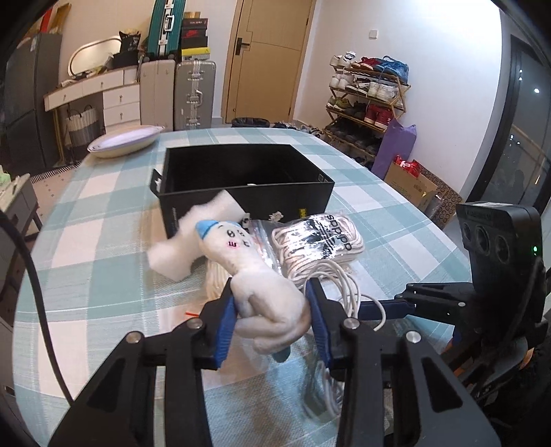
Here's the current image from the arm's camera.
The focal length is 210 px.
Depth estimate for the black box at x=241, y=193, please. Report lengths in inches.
Around 7 inches
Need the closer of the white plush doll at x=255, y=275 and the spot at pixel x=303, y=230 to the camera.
The white plush doll at x=255, y=275
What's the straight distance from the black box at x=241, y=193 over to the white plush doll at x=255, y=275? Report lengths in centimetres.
Around 10 centimetres
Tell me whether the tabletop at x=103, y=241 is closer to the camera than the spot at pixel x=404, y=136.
Yes
